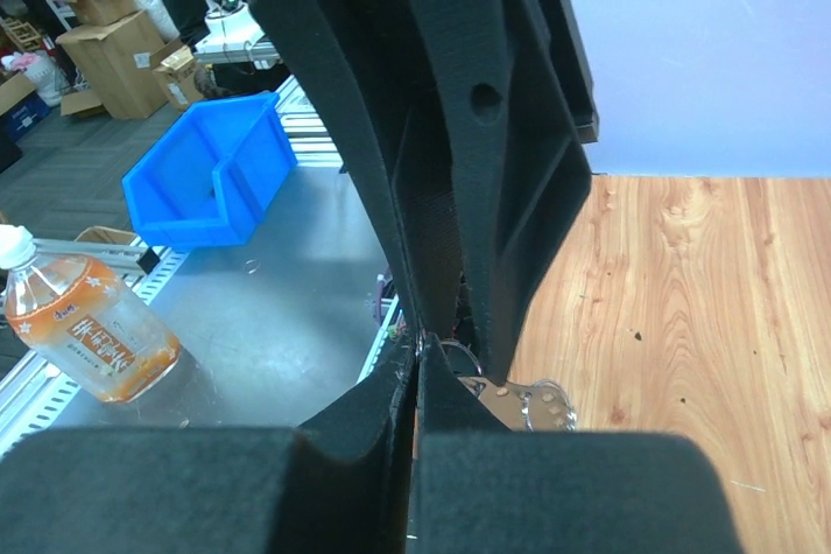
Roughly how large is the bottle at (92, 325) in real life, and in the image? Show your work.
Actual span ~ 18.3 cm
Opposite edges: (5, 258), (160, 378)
Apparent span = sqrt((160 - 5)**2 + (378 - 258)**2) = 196 px
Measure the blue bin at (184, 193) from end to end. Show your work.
Actual span ~ 24.5 cm
Opposite edges: (122, 186), (295, 163)
Apparent span = sqrt((295 - 122)**2 + (186 - 163)**2) = 175 px
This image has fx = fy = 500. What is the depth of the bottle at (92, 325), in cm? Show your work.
Distance from the camera = focal length * actual span / apparent span = 500 * 18.3 / 196 = 46.7 cm
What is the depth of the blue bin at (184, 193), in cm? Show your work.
Distance from the camera = focal length * actual span / apparent span = 500 * 24.5 / 175 = 70.0 cm
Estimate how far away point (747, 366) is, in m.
0.441
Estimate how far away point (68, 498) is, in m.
0.030
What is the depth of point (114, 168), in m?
2.778
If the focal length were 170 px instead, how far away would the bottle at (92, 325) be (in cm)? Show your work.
Distance from the camera = focal length * actual span / apparent span = 170 * 18.3 / 196 = 15.9 cm
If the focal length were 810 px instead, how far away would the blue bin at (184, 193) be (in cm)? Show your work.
Distance from the camera = focal length * actual span / apparent span = 810 * 24.5 / 175 = 113.4 cm
